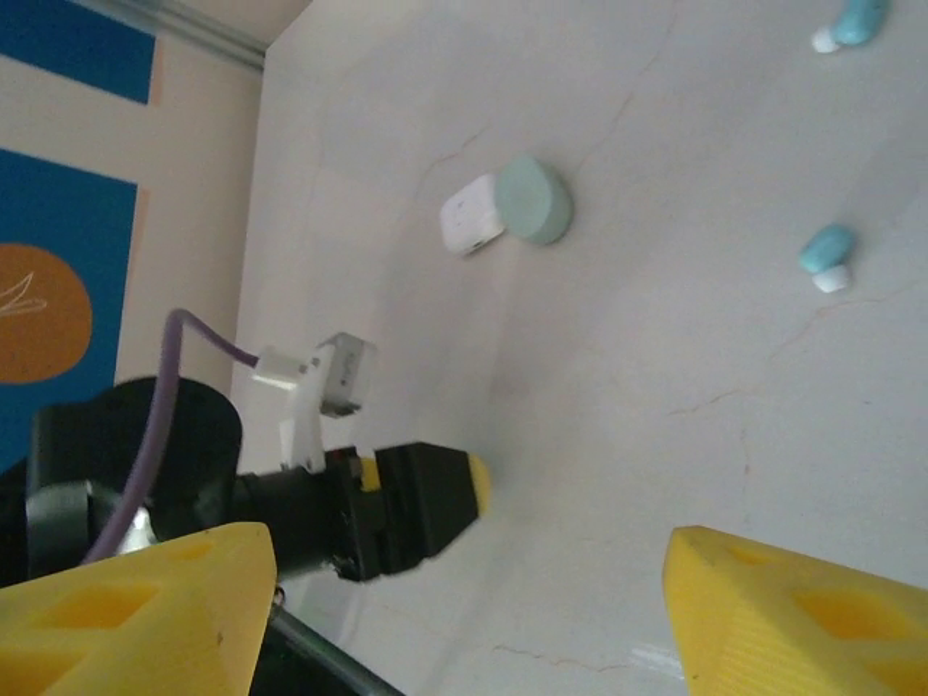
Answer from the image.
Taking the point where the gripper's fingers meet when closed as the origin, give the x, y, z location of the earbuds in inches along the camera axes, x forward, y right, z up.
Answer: (5.4, 5.9, 2.8)
